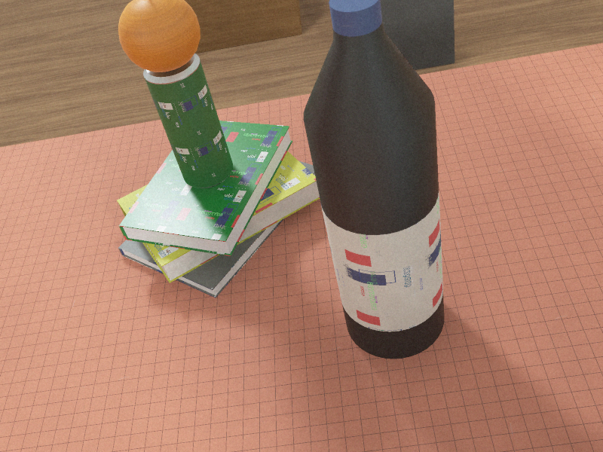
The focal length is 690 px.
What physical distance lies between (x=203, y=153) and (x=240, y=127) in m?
0.109

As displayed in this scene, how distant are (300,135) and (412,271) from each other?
0.361m

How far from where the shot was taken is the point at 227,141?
2.467 ft

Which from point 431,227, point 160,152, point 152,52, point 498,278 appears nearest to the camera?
point 431,227

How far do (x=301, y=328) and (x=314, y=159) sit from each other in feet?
0.706

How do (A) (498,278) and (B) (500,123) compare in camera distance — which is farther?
(B) (500,123)

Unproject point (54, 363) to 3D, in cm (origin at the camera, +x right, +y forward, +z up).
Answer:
(-23.4, 65.3, -13.0)

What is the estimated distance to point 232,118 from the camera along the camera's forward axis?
885 mm

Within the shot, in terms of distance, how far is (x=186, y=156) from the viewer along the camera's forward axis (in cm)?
66.9

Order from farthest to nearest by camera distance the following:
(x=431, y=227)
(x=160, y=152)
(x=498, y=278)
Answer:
1. (x=160, y=152)
2. (x=498, y=278)
3. (x=431, y=227)

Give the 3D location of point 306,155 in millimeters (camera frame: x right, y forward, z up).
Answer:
(6, 807, 83)

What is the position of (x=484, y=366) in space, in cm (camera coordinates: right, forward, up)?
(15.2, 57.2, -11.7)

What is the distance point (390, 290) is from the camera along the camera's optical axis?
0.526 metres

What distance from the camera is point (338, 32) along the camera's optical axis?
0.410 m

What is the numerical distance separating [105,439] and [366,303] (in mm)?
252

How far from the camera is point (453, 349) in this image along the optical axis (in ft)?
1.930

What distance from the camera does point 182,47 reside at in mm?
581

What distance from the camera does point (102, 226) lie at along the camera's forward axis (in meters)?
0.780

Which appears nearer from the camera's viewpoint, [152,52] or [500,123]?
[152,52]

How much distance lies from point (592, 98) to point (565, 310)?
31.2 centimetres

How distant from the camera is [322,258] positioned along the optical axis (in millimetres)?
688

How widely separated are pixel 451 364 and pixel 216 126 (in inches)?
12.18

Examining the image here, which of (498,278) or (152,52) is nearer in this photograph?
(152,52)
